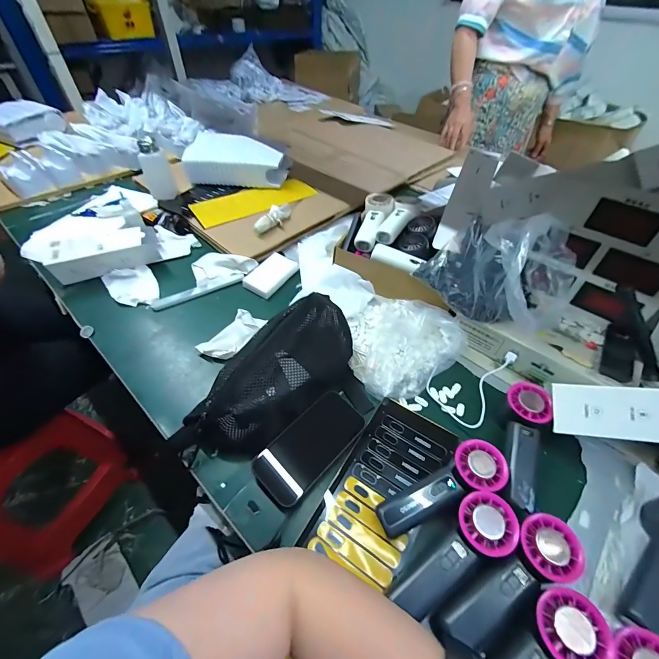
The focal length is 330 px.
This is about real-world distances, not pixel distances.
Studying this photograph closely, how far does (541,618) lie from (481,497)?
0.334ft

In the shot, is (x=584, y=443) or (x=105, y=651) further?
(x=584, y=443)

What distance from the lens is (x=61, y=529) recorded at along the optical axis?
2.818ft

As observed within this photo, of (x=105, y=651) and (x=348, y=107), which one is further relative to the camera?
(x=348, y=107)

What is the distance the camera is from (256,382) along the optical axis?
40.4 centimetres

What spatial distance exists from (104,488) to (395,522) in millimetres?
949

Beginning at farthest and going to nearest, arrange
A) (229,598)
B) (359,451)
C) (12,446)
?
(12,446)
(359,451)
(229,598)

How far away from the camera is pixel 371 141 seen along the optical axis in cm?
110.7

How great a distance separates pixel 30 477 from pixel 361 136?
149.7 cm

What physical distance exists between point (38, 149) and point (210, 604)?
1244 millimetres

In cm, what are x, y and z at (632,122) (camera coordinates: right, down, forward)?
(159.1, -108.5, 170.9)

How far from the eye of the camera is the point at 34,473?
97.6 centimetres

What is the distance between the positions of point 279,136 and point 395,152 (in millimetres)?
396

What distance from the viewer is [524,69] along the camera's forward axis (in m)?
1.024

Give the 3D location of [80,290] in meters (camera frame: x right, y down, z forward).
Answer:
(-0.480, -0.076, 0.629)

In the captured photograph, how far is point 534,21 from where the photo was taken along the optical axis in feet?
3.087

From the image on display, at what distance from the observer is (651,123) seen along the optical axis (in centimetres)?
188.5

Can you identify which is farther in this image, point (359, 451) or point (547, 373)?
point (547, 373)

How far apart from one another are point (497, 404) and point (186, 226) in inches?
27.70

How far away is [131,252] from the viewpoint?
64.1 centimetres

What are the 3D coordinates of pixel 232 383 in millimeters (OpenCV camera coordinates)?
(-119, 66, 399)

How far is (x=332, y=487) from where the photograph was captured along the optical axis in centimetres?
40.2

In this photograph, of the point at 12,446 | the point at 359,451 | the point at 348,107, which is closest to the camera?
the point at 359,451
